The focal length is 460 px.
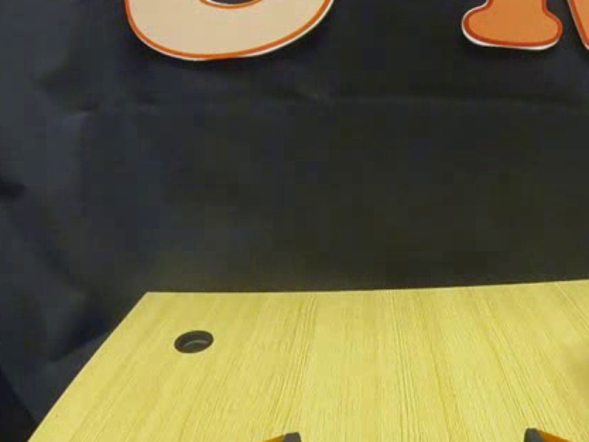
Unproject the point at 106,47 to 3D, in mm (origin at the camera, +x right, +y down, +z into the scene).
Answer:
(-260, -256, 522)

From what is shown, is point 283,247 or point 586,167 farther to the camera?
point 283,247

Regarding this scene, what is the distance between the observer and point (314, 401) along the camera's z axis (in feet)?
1.568

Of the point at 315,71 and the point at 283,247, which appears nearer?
the point at 315,71

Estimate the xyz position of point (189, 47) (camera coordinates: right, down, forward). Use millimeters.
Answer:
(-136, -235, 502)

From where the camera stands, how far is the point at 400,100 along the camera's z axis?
0.505 metres

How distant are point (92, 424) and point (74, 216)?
0.318 meters

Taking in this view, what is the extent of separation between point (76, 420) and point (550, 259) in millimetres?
698

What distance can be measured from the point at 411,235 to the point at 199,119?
33.1 cm

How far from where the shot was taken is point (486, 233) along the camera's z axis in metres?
0.578

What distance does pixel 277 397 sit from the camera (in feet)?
1.617

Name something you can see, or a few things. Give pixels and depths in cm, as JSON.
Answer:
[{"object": "table", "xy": [380, 367], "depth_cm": 51.9}]

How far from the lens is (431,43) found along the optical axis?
46.2 cm

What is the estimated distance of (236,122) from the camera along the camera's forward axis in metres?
0.549

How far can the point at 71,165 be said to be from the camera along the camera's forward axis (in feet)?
1.917

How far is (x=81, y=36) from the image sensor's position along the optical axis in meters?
0.515

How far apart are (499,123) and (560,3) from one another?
190 mm
